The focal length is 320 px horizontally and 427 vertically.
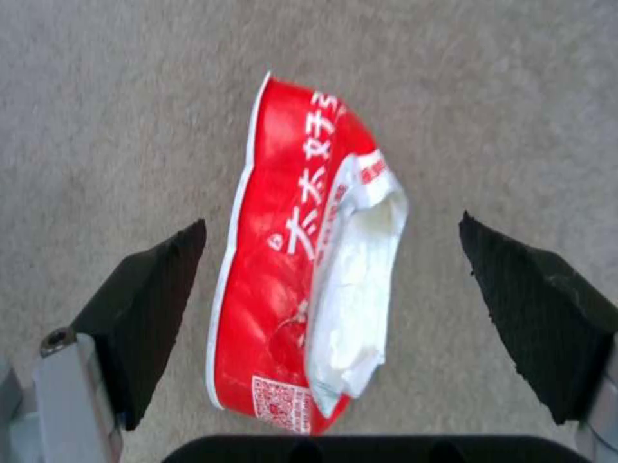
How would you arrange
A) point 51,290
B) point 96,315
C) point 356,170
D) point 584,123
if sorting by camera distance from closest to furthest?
point 96,315, point 356,170, point 584,123, point 51,290

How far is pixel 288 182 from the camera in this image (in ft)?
0.625

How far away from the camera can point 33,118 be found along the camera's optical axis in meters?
0.249

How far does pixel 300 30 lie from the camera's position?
220mm

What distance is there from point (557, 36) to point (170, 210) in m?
0.267

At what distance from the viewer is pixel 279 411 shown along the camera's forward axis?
17.6 centimetres

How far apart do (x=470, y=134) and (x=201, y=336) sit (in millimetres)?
201

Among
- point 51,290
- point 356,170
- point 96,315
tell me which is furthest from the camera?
point 51,290

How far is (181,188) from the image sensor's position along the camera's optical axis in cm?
22.3

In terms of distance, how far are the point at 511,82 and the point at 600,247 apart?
0.292ft

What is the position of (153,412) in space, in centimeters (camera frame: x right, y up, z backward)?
(-10.7, -9.4, -21.2)

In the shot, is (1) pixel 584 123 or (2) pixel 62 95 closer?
(1) pixel 584 123

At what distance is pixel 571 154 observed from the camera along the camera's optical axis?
0.187 metres

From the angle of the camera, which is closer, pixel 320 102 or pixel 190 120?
pixel 320 102

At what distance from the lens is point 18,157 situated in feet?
0.813

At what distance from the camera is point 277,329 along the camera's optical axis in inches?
7.10

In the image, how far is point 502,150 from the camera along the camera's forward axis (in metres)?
0.193

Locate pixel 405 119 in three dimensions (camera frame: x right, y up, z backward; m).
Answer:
(0.062, 0.054, -0.204)

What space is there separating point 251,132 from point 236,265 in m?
0.064

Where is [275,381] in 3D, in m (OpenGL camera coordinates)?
(-0.020, -0.064, -0.177)

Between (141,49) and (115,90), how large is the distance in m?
0.031

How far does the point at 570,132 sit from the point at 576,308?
15.8 cm

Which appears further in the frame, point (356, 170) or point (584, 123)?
point (584, 123)
